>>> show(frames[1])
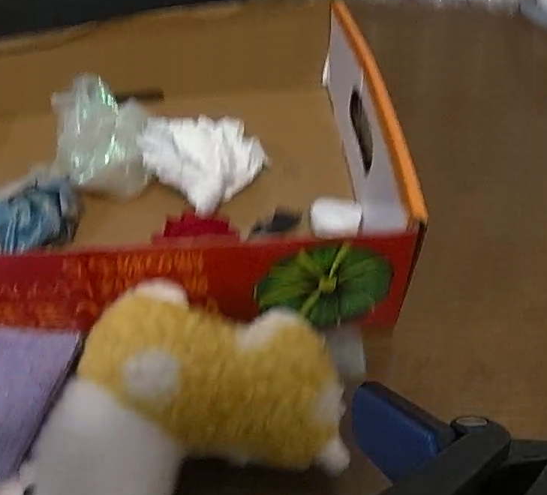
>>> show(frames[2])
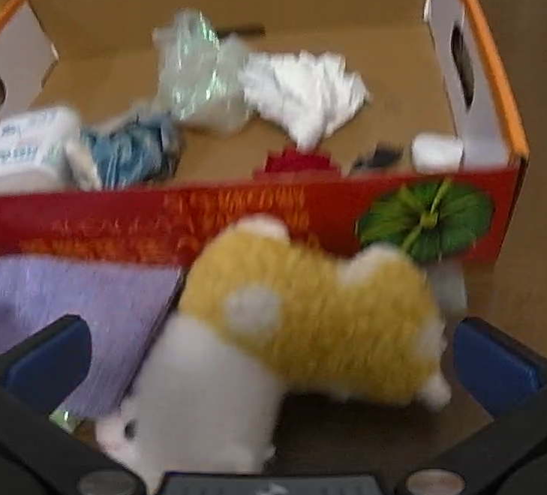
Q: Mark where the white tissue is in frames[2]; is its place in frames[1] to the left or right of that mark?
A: left
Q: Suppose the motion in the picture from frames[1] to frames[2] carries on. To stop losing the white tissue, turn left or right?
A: right
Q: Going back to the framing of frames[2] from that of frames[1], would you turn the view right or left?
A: left
